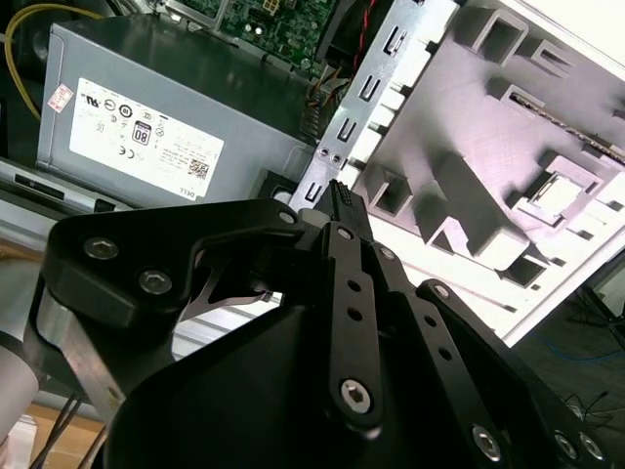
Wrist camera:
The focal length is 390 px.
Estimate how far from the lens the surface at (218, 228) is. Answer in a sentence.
Looking through the camera, the surface at (218, 228) is about 10.0 cm away.
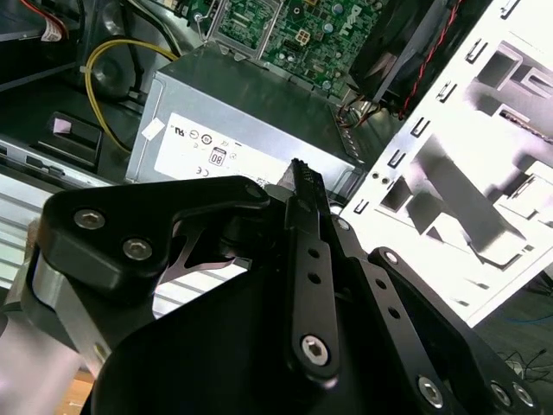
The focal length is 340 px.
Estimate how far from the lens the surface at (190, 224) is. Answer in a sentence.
Looking through the camera, the surface at (190, 224) is about 9.6 cm away.
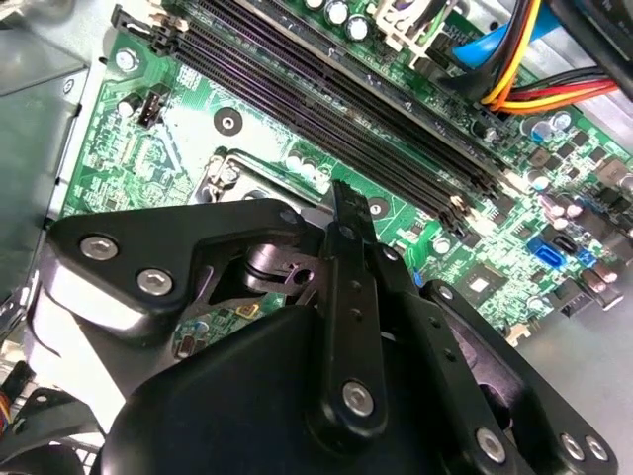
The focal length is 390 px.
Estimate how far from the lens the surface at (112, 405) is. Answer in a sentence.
Looking through the camera, the surface at (112, 405) is about 6.6 cm away.
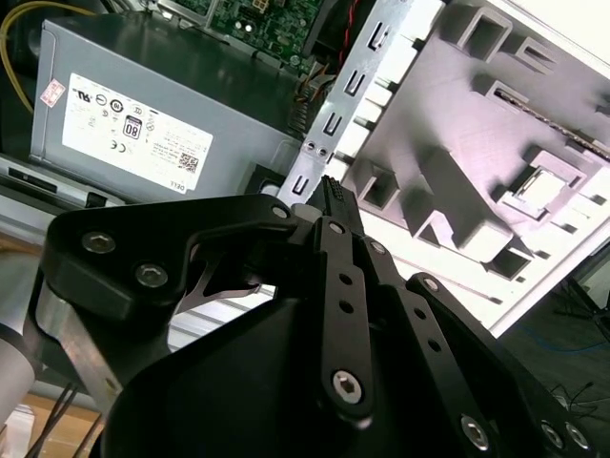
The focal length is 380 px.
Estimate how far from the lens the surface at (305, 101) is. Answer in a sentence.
Looking through the camera, the surface at (305, 101) is about 25.7 cm away.
